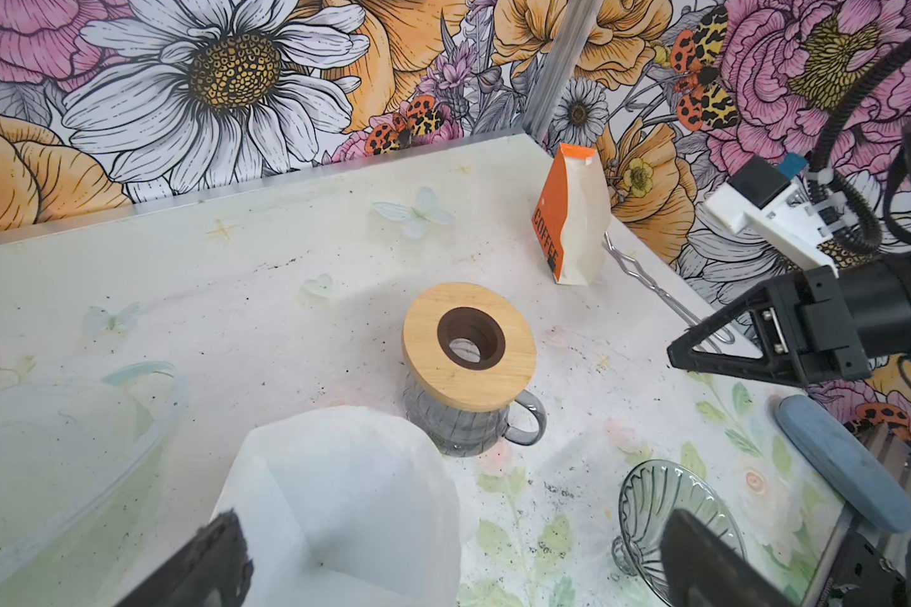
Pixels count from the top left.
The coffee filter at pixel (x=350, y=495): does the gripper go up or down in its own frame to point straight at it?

Down.

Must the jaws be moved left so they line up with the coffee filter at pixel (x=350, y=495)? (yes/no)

Yes.

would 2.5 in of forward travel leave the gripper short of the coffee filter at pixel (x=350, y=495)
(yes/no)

Yes.

